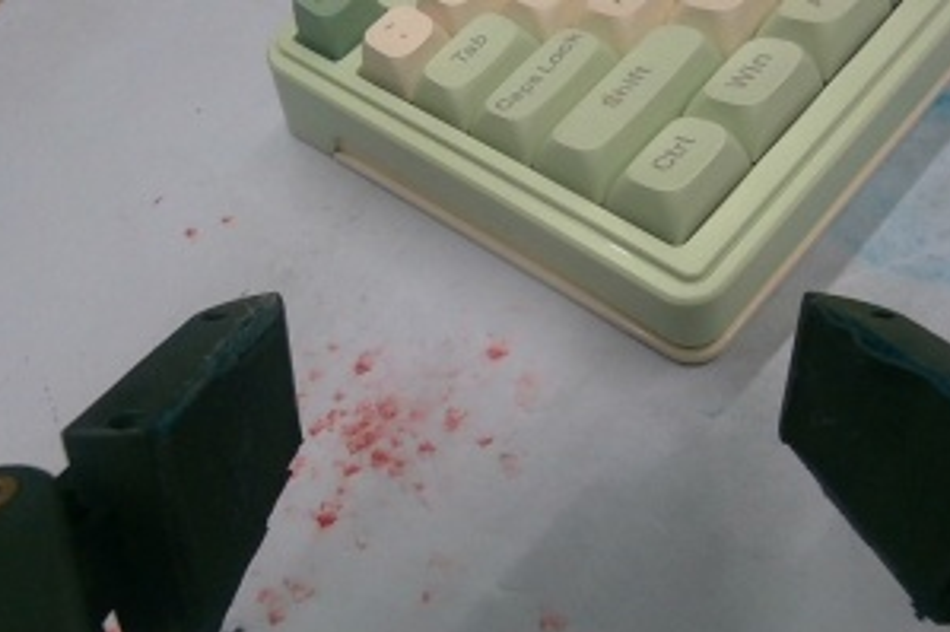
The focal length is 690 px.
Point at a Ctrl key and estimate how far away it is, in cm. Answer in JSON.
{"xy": [675, 157], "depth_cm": 12.5}
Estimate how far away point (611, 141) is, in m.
0.13
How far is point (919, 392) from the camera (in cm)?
7.8
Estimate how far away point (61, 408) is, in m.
0.18
